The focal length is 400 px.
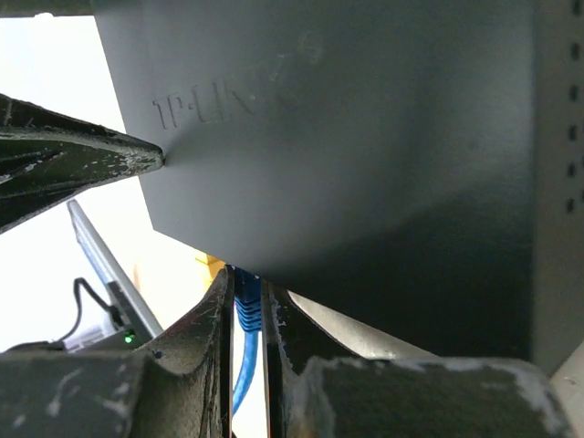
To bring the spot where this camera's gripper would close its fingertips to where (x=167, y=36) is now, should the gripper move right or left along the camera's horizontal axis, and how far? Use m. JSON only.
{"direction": "left", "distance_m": 0.019}

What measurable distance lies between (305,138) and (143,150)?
0.241ft

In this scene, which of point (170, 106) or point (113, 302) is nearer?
point (170, 106)

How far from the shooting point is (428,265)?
0.065 metres

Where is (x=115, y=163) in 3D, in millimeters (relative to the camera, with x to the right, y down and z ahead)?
(-59, -18, 127)

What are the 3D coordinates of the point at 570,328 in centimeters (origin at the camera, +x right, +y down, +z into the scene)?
(4.3, 1.7, 6.4)

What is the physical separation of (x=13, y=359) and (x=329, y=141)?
57 millimetres

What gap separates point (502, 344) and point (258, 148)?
0.196 feet

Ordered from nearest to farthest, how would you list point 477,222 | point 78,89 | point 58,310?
point 477,222
point 78,89
point 58,310

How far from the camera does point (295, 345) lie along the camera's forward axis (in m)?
0.079

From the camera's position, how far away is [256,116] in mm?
86

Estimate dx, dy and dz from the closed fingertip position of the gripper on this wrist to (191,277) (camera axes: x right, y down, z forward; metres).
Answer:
(-0.047, 0.015, 0.091)

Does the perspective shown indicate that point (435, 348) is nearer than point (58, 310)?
Yes

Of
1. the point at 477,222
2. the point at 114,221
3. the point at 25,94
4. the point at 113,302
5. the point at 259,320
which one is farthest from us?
the point at 25,94

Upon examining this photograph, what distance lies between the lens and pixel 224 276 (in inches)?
5.02

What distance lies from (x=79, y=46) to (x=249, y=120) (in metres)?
0.260

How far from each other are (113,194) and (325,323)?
26.4cm

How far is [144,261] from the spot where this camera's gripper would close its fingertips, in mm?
203

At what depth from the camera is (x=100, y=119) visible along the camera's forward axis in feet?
0.955

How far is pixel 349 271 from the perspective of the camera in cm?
8.1

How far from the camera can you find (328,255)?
8.4 centimetres

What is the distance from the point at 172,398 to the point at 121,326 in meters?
0.458

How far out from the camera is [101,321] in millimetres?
462

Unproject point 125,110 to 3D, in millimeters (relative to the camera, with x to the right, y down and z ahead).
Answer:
(-67, -43, 154)

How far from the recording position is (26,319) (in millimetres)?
626

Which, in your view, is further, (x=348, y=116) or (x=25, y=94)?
(x=25, y=94)

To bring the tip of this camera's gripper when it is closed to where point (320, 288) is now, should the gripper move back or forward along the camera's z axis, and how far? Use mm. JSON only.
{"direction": "back", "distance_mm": 57}
